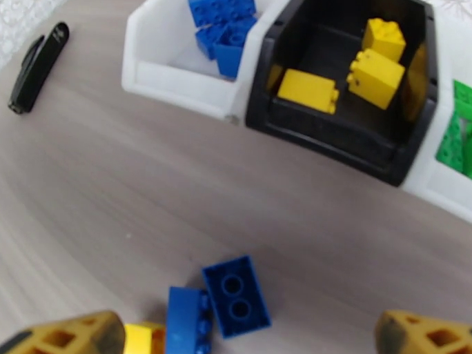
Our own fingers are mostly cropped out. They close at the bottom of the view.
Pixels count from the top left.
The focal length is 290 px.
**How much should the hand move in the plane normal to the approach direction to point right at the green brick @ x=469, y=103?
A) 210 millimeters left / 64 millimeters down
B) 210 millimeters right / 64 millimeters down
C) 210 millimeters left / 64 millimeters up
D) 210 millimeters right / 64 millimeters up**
D)

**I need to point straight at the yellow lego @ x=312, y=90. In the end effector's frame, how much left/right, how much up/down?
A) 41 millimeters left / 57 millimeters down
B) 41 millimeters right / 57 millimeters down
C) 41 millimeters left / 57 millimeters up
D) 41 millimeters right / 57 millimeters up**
D)

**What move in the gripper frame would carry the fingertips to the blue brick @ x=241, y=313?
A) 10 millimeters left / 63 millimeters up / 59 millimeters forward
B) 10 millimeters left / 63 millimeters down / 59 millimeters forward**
B)

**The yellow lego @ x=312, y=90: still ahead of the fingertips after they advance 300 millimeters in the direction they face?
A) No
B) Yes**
A)

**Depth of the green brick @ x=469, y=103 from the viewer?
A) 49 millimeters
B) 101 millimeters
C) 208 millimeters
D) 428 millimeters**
C)

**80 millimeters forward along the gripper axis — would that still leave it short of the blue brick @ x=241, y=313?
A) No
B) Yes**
A)

